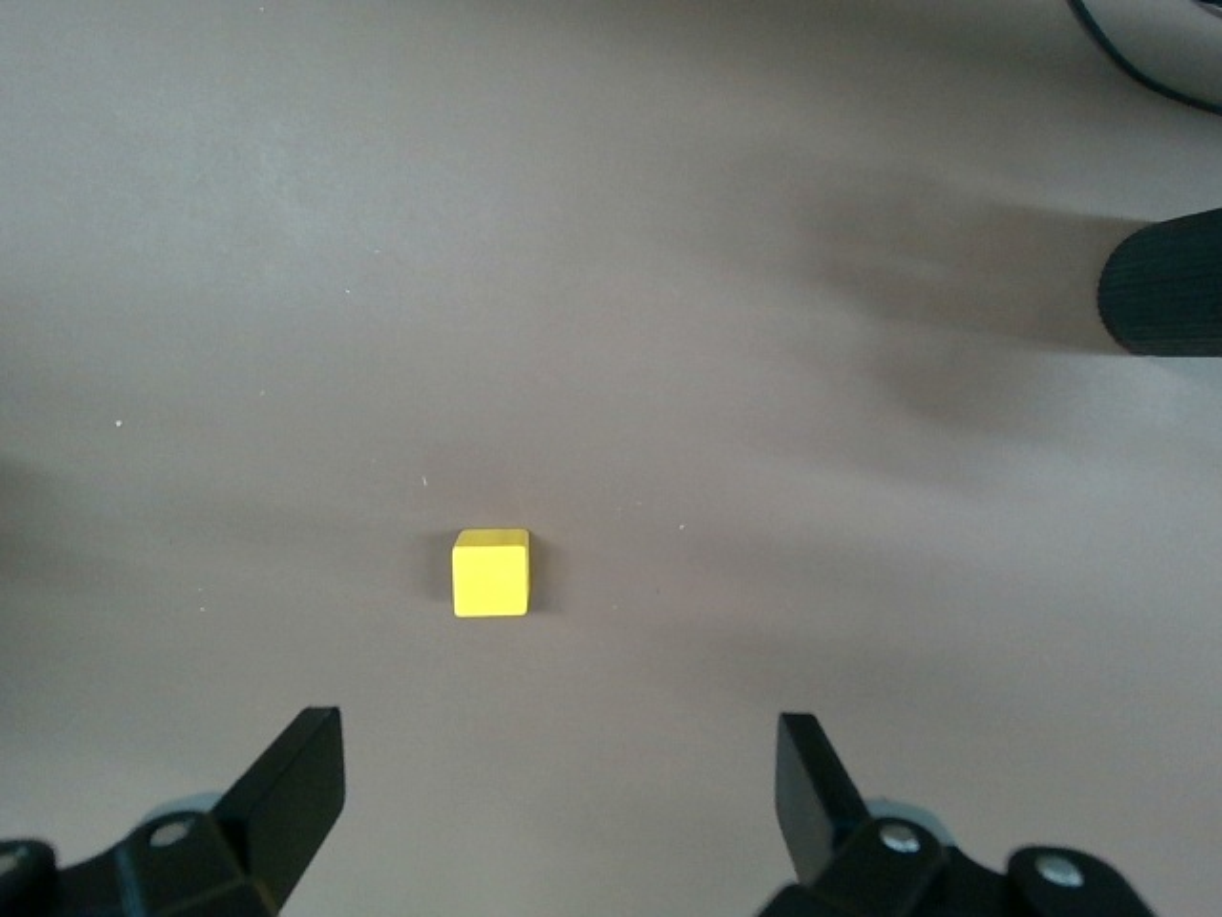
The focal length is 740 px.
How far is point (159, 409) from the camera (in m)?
0.53
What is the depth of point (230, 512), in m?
0.54
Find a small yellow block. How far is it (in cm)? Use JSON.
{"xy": [491, 575], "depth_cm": 50.1}
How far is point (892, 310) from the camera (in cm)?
53.1
